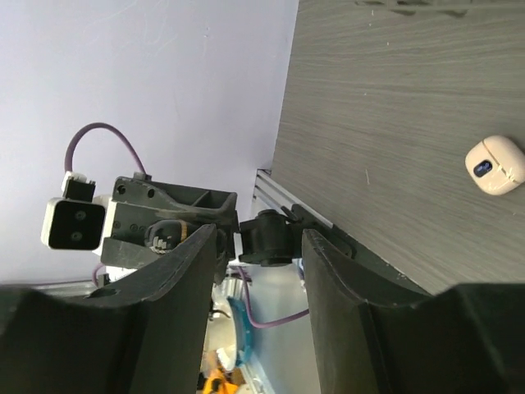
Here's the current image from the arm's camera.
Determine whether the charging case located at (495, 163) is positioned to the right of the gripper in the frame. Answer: yes
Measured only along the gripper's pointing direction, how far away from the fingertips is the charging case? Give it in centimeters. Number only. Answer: 12.9
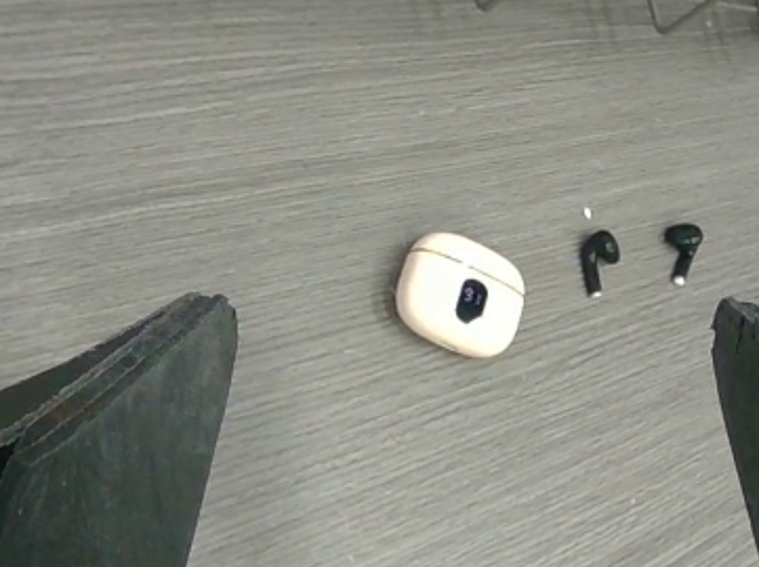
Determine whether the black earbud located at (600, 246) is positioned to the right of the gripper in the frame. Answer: yes
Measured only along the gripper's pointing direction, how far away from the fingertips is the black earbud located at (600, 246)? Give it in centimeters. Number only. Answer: 15.3
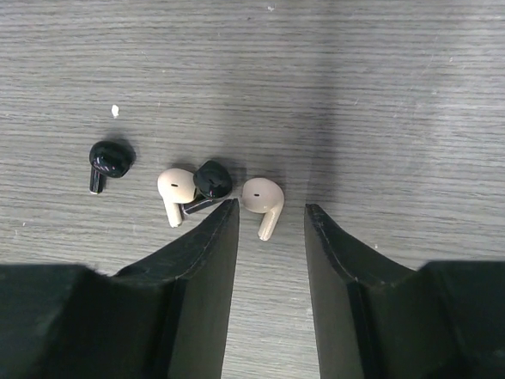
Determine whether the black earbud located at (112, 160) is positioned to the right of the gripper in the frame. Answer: no
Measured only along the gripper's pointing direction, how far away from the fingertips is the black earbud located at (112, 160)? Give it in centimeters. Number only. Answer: 1.6
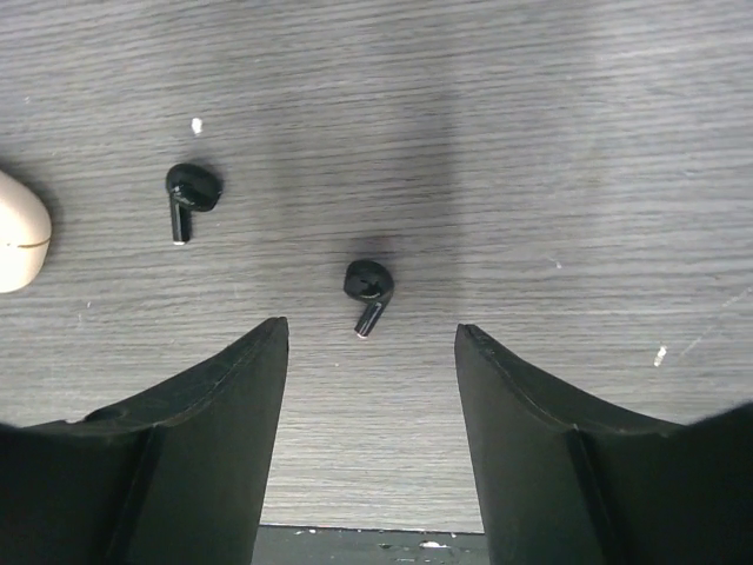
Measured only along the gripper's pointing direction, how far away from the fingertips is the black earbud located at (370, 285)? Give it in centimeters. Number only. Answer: 2.0
